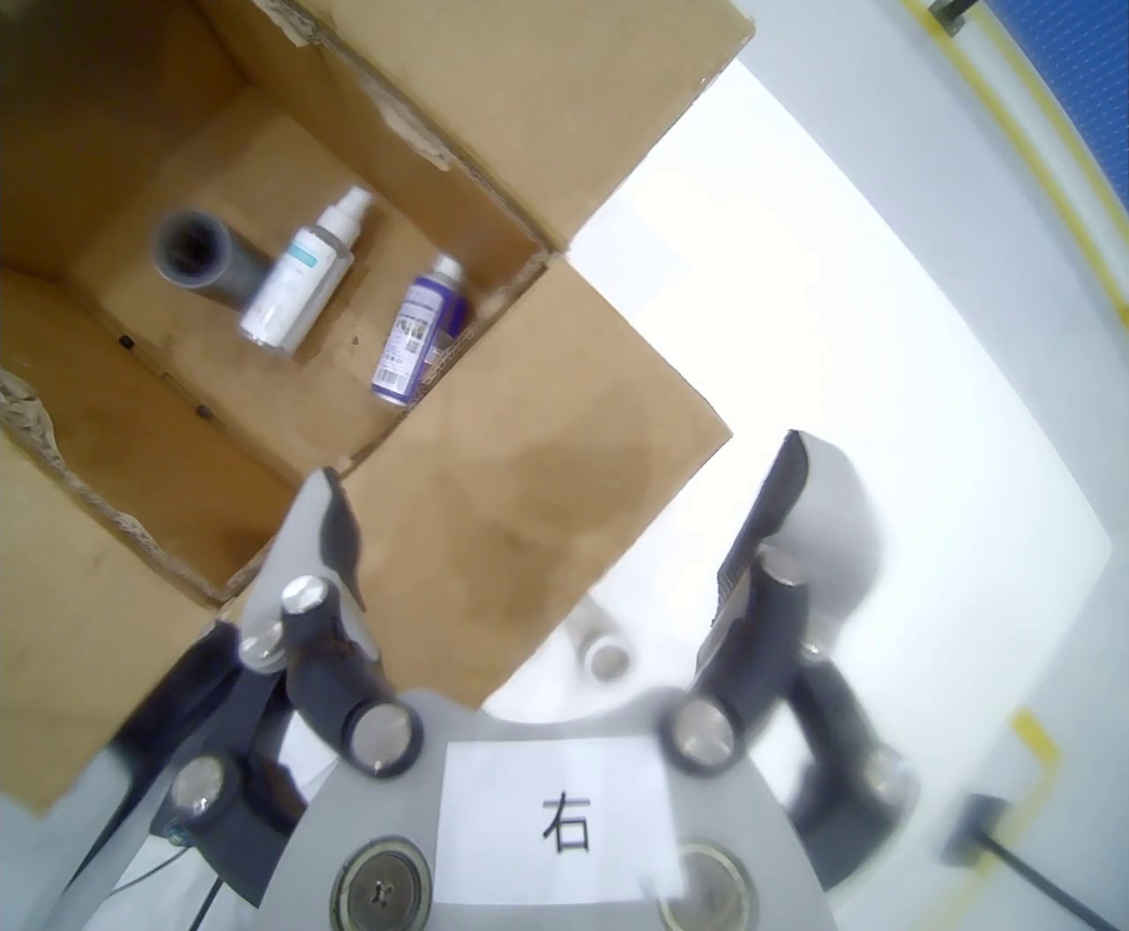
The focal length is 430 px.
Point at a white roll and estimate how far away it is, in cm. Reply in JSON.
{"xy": [603, 647], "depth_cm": 37.8}
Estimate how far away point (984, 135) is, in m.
1.353
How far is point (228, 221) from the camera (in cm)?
31.7
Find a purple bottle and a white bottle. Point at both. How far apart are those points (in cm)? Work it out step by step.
Purple bottle: at (420, 330), depth ≈ 30.2 cm
White bottle: at (295, 283), depth ≈ 29.5 cm
Offset across the image ≈ 9.4 cm
Depth offset = 30.2 − 29.5 = 0.7 cm
Straight-line distance = √(offset across the image² + depth offset²) = √(9.4² + 0.7²) = 9.4 cm
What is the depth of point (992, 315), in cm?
138.1
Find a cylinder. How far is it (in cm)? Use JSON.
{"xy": [198, 254], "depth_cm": 27.5}
